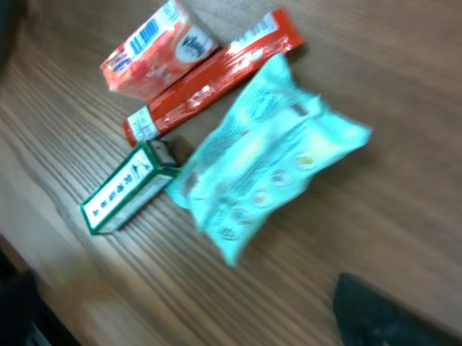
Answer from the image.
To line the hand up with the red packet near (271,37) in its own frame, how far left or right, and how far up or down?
58 millimeters to the right, 66 millimeters up

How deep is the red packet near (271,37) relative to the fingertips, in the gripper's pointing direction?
160 millimeters

